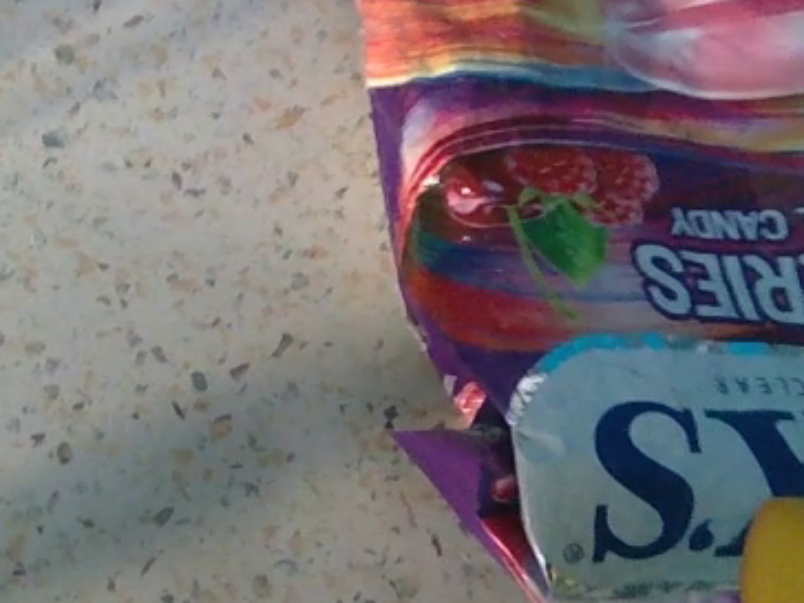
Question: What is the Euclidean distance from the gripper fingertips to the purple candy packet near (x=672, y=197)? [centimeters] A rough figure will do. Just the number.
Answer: 8

